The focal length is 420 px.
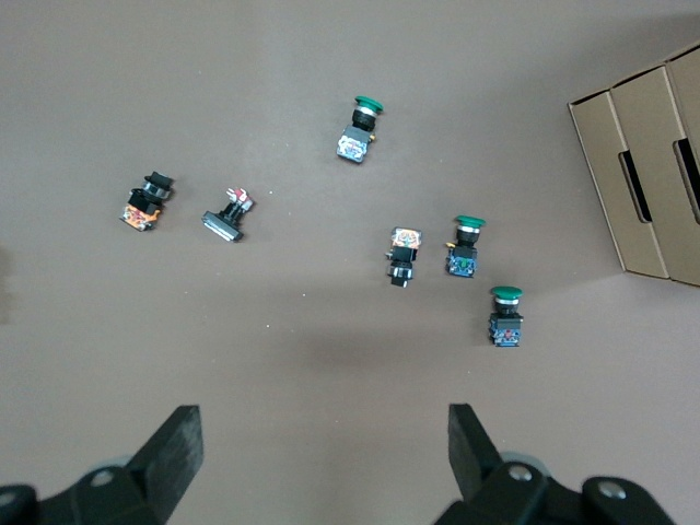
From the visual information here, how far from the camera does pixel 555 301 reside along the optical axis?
0.590 meters

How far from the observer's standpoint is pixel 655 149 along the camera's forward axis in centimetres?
44.5

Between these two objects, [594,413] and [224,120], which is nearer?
[224,120]

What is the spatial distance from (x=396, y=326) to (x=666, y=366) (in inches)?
15.52

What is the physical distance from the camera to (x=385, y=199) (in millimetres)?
573

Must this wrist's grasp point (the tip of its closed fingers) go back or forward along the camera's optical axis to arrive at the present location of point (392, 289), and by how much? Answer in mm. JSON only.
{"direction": "forward", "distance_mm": 424}

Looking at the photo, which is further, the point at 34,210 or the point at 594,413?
the point at 594,413

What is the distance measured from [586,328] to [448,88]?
385 millimetres

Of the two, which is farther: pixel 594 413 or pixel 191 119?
pixel 594 413

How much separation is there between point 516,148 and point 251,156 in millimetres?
356

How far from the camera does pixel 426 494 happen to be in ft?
2.053

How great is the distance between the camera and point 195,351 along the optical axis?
0.599 m

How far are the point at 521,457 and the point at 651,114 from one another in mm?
481

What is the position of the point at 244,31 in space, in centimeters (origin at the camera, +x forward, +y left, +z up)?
(54.6, 14.1, 30.3)

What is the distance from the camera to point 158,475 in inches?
4.60

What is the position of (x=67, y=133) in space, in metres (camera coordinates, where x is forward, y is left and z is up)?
(0.560, 0.382, 0.174)

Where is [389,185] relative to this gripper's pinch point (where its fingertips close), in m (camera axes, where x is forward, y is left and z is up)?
(0.407, -0.061, 0.166)

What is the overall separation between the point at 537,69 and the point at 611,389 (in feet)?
1.510

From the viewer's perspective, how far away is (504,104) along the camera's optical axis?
558 mm

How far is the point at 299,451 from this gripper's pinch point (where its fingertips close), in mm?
506

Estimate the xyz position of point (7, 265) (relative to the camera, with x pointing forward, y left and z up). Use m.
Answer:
(0.582, 0.480, -0.001)

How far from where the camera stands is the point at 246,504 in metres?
0.628

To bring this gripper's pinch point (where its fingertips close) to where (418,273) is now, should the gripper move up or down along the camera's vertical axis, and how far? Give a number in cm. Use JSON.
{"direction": "up", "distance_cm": 4.6}

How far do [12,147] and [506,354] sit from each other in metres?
0.734

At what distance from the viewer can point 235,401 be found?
60.8cm
